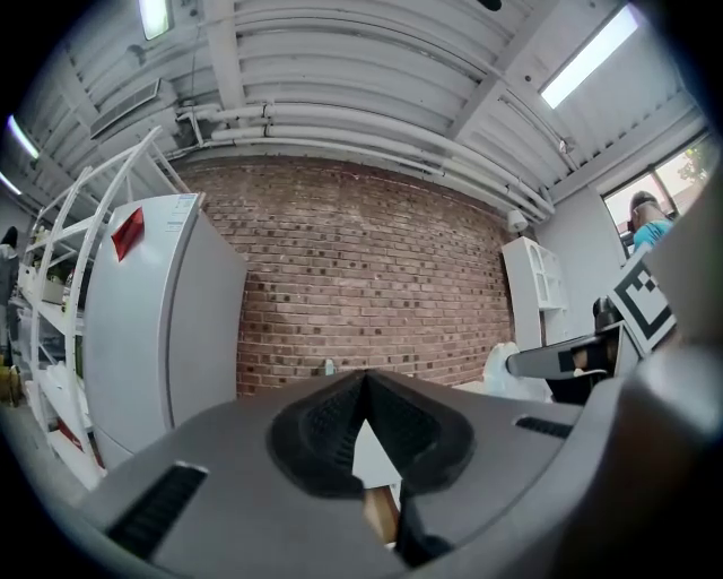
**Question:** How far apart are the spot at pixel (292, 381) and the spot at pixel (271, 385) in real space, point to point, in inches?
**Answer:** Somewhere around 4in.

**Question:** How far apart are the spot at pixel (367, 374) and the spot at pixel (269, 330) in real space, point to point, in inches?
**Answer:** Somewhere around 36in.

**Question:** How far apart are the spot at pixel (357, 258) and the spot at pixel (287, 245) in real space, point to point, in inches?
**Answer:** Somewhere around 17in.

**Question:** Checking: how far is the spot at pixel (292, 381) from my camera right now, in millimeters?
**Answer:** Roughly 814mm from the viewpoint.

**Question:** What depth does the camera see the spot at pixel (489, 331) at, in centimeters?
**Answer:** Approximately 120cm.

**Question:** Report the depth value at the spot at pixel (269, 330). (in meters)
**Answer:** It's 0.85m away.

